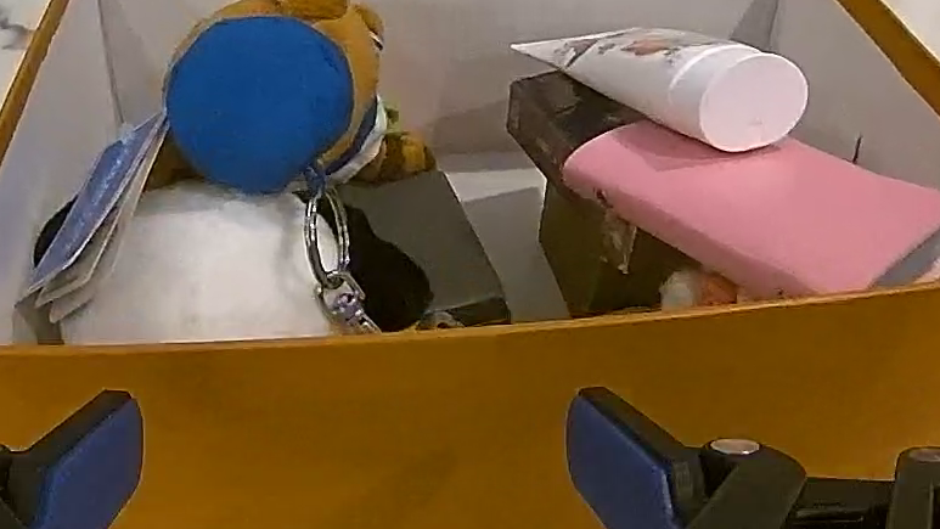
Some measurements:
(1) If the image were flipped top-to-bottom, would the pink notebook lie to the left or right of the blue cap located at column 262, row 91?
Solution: right
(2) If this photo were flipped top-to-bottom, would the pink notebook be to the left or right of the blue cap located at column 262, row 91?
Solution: right
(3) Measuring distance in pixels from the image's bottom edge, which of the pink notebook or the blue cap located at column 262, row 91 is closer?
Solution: the pink notebook
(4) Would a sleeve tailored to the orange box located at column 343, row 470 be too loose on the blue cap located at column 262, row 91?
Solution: yes
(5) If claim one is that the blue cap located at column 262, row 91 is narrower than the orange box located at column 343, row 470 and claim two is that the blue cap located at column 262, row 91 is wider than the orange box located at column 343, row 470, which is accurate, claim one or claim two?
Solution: claim one
